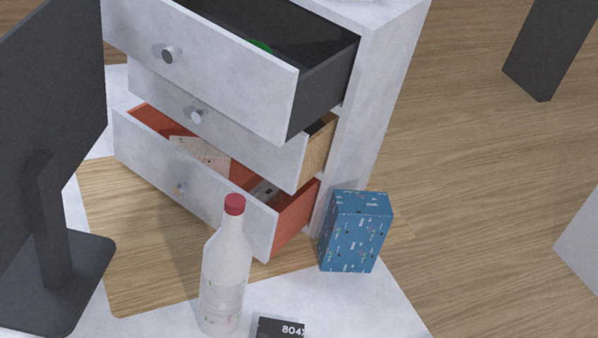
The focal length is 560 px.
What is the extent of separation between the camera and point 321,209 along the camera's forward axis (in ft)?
3.648

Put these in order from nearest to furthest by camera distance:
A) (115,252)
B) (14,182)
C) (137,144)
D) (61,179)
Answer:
(14,182) < (61,179) < (115,252) < (137,144)

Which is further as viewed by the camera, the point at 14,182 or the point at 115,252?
the point at 115,252

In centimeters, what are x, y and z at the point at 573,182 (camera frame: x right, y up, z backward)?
(123.6, -5.9, -253.7)

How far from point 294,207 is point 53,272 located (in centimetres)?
42.7

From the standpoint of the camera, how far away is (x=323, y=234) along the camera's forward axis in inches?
43.32

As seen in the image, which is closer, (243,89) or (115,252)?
(243,89)

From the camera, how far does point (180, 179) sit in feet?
3.631

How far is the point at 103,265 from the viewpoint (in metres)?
1.022

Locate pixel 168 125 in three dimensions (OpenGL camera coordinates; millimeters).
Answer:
(-301, 100, -1307)

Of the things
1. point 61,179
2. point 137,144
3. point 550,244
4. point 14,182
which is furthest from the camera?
point 550,244

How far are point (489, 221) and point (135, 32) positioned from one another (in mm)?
1730

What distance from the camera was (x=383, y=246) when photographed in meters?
1.189

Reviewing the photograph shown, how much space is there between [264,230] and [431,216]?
132.0cm

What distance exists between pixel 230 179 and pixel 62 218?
0.397 meters

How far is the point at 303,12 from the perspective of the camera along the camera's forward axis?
38.52 inches

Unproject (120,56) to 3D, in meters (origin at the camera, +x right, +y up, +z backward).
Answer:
(-0.475, 0.299, -1.500)

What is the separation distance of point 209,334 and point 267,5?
587mm

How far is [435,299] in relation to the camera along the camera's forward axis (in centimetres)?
190.7

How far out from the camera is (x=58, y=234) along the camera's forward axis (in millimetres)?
912

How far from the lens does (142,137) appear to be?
1116mm

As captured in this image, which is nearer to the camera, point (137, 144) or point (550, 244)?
point (137, 144)

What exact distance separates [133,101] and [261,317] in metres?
0.696
